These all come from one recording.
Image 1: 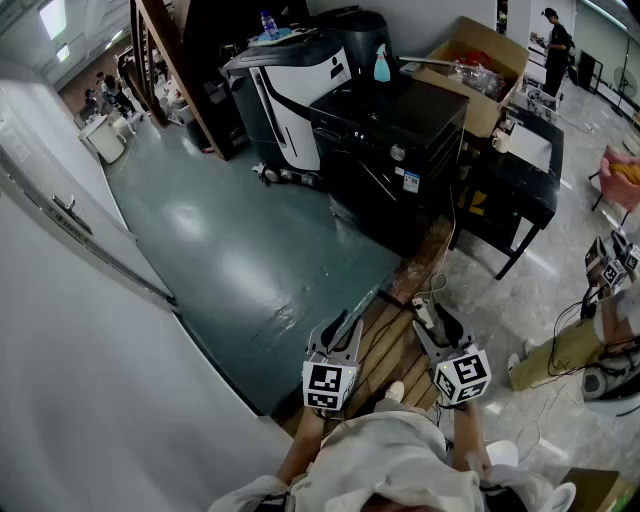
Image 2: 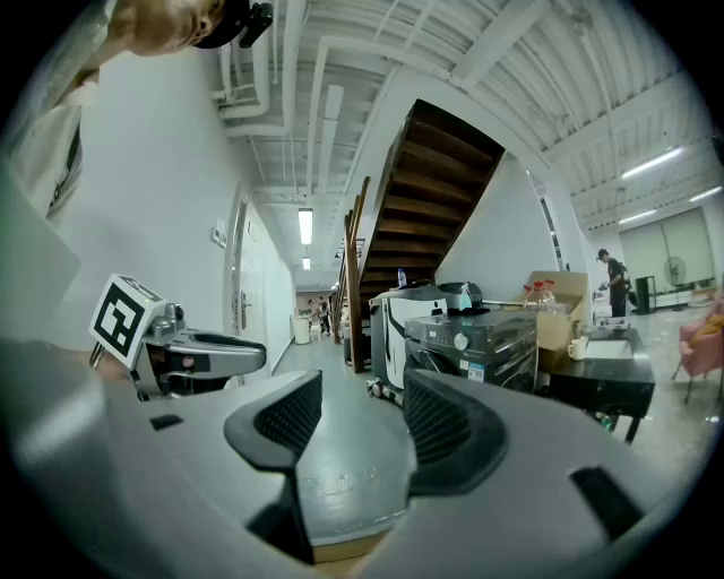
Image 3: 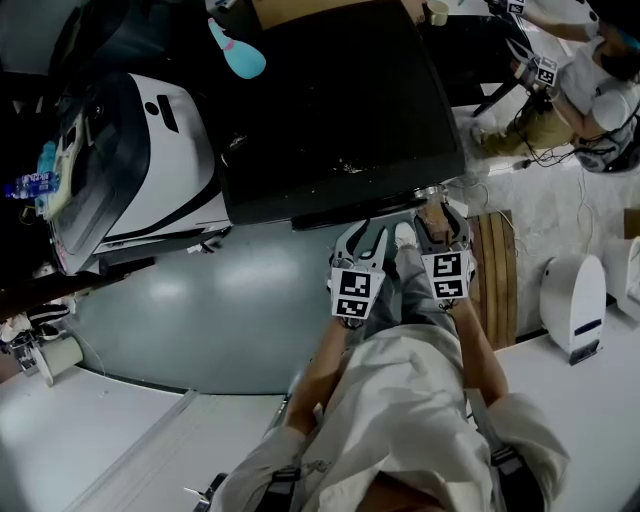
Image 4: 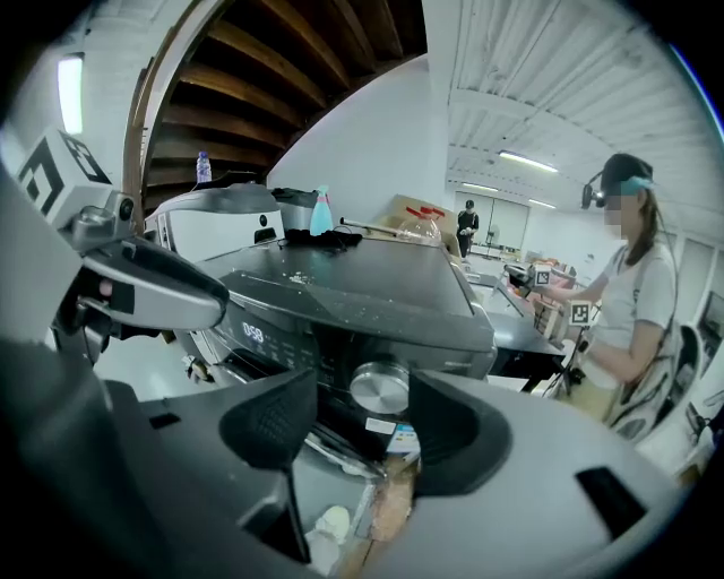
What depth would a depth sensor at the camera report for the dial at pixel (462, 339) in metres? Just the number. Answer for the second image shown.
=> 0.6
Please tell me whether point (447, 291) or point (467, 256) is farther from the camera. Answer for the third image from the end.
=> point (467, 256)
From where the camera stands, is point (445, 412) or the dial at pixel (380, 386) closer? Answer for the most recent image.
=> point (445, 412)
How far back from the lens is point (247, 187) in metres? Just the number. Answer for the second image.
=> 1.4
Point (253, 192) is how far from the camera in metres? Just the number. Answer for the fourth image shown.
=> 0.6
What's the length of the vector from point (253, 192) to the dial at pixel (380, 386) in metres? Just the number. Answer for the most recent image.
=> 0.8
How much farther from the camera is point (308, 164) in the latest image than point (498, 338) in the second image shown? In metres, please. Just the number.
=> 0.9
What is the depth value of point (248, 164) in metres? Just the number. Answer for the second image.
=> 1.3
